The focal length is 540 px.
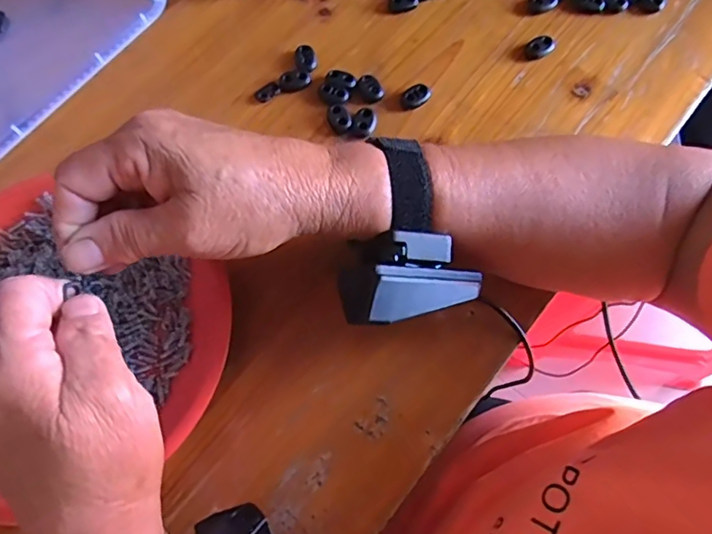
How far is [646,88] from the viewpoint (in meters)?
0.380

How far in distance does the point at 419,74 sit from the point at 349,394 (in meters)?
0.229

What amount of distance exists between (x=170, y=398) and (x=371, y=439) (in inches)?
4.61

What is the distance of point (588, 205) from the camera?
0.269 metres

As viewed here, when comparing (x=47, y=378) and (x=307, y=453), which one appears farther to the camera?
(x=307, y=453)

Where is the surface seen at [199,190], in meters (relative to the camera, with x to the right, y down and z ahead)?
(-0.066, -0.032, 0.227)

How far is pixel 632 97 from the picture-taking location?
37.7 centimetres

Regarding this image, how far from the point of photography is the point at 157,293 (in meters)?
0.327

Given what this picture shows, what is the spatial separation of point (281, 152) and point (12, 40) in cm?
29.9

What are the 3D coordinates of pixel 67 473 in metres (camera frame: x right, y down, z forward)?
(-0.108, 0.077, 0.200)

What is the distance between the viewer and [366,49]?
39.1 cm

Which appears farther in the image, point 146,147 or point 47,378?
point 146,147

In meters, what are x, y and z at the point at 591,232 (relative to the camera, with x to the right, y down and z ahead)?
(0.119, -0.017, 0.270)

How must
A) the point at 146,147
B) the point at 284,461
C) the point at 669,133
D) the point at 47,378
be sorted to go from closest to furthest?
1. the point at 47,378
2. the point at 146,147
3. the point at 284,461
4. the point at 669,133

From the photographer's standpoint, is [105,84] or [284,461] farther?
[105,84]

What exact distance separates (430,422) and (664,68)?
0.303 meters

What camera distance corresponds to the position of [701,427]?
0.669ft

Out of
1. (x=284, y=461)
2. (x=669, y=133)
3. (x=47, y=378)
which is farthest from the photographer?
(x=669, y=133)

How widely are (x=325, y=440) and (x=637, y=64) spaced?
338 millimetres

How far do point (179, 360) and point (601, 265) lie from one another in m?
0.242

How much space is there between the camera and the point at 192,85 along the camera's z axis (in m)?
0.387

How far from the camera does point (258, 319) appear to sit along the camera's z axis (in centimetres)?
32.9

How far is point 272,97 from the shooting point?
379mm
